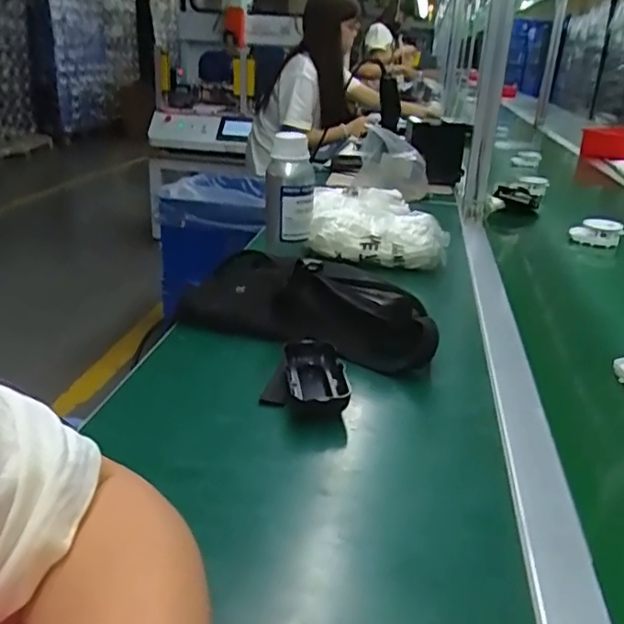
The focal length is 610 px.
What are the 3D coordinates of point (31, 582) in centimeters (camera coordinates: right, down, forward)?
(-11.9, 11.5, 26.0)

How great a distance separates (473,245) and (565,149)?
1.575 m

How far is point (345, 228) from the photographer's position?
938 mm

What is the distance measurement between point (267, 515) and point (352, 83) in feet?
8.526

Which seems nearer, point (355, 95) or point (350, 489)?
point (350, 489)

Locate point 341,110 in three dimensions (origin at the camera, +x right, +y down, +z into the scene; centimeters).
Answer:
(13.5, -91.5, 277.4)

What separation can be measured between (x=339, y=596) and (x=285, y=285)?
1.230ft

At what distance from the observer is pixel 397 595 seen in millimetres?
368

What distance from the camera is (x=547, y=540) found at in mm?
450

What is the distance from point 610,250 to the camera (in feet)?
3.511

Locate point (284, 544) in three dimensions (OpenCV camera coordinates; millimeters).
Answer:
(-18, 153, 401)

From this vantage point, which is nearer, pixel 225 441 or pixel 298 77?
pixel 225 441

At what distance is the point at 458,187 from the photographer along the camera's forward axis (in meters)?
1.474

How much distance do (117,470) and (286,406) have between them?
0.244m

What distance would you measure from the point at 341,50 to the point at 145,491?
2750 mm

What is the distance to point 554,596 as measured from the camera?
1.399ft

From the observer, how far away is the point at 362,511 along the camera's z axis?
433 millimetres

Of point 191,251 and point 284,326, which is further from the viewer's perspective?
point 191,251

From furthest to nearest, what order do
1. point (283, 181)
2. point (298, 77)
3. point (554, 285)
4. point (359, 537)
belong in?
point (298, 77) → point (554, 285) → point (283, 181) → point (359, 537)

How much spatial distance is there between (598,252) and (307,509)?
0.878 metres

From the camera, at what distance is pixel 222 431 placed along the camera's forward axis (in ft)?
1.670

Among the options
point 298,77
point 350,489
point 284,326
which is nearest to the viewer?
point 350,489

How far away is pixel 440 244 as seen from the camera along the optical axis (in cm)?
90.9
